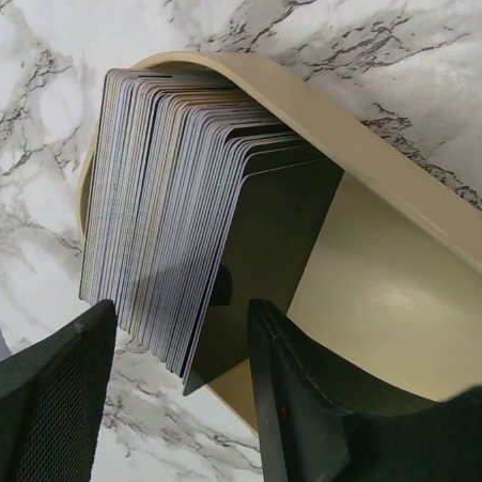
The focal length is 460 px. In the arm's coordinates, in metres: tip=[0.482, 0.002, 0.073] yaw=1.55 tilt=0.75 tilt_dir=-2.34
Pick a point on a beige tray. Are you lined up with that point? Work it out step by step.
Beige tray: pixel (431, 298)
Spot straight below the gripper: (181, 309)
Gap right in the picture ~ 0.066 m
Gap up in the picture ~ 0.001 m
Picture right, in the arm's axes = (cos(yaw), sin(yaw)) = (cos(1.55), sin(1.55)) = (0.021, 1.000)
Picture up, in the arm's axes = (-sin(yaw), cos(yaw)) = (-1.000, 0.021)
Move = gap right * picture right + gap up * picture up = 0.066 * (0.021, 1.000) + 0.001 * (-1.000, 0.021) = (0.000, 0.066) m
Target = tip + move = (0.482, 0.002) + (0.000, 0.066) = (0.482, 0.068) m
Length of the move = sqrt(0.000**2 + 0.066**2) = 0.066 m
Lined up (within 0.02 m)? 0.066 >= 0.02, so no
